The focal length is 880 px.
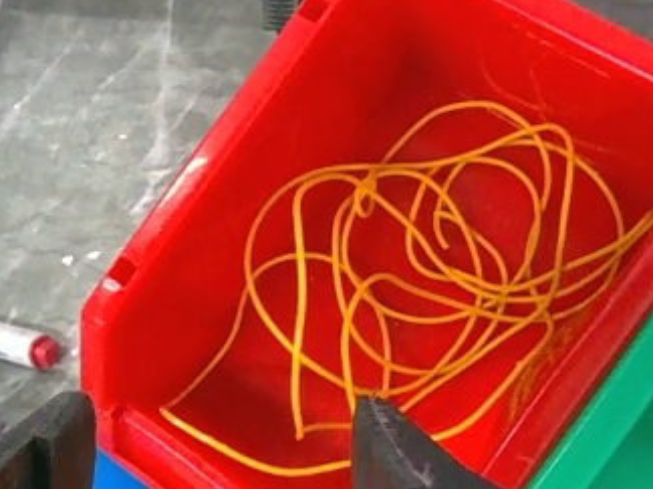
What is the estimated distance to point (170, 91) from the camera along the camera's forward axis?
0.34m

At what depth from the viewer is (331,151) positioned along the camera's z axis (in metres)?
0.29

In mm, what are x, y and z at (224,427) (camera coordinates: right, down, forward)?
(-35, 62, 291)

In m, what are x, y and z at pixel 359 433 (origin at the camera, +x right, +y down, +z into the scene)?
(0.005, 0.028, 0.127)

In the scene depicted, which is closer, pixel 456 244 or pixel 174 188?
pixel 174 188

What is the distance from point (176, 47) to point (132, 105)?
0.093 ft

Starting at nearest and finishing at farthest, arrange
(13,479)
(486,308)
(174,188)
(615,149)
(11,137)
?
(13,479) < (174,188) < (615,149) < (486,308) < (11,137)

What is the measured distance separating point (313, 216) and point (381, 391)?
65 mm

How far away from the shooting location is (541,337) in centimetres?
28.5

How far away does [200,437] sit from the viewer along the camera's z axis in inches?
9.72

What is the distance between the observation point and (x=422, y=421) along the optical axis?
287 millimetres

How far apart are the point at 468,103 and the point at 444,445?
0.373 feet

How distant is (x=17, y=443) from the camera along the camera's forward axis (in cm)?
10.9

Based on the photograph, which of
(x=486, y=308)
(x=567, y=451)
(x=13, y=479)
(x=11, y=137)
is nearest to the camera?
(x=13, y=479)

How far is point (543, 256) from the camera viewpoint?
0.966ft

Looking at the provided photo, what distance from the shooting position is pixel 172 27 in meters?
0.34

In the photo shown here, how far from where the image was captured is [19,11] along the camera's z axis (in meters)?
0.36

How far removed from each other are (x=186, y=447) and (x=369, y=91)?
0.421 ft

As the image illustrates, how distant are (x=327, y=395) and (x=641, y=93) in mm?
136

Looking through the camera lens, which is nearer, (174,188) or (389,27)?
(174,188)

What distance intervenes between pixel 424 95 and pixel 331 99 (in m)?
0.05

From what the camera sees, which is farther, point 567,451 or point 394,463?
point 567,451

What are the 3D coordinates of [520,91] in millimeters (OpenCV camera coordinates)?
(58, -46, 273)
